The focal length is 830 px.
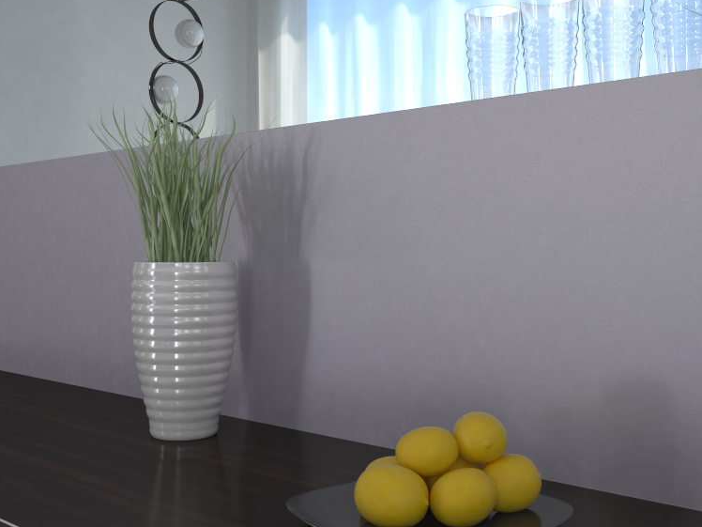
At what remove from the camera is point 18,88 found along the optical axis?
180 inches

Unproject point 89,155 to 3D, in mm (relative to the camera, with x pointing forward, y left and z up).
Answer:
(1593, 501, 207)

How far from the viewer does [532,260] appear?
0.97 m

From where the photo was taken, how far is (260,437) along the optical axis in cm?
118

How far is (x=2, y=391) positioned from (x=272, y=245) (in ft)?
2.19

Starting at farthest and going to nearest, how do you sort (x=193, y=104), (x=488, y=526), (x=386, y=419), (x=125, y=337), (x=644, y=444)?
1. (x=193, y=104)
2. (x=125, y=337)
3. (x=386, y=419)
4. (x=644, y=444)
5. (x=488, y=526)

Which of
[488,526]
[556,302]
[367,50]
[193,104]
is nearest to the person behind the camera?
[488,526]

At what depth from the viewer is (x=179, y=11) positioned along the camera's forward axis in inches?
212

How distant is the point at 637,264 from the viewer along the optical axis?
88 cm

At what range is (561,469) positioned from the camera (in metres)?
0.95

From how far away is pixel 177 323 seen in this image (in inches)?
44.3

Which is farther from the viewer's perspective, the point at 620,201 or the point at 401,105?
the point at 401,105

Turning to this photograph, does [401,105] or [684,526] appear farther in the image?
[401,105]

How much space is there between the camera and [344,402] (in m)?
1.17

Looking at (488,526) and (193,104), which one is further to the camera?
(193,104)

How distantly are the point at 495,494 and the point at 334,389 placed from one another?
45 cm

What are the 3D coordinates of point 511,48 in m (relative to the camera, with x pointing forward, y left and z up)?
(1.03, -0.20, 0.27)

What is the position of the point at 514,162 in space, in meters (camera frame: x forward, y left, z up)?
(0.98, -0.19, 0.12)

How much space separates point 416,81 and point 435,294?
150 inches

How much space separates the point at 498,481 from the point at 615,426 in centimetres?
20

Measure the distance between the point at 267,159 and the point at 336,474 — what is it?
0.50 meters

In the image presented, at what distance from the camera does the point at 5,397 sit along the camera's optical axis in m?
1.50

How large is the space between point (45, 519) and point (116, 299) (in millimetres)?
743
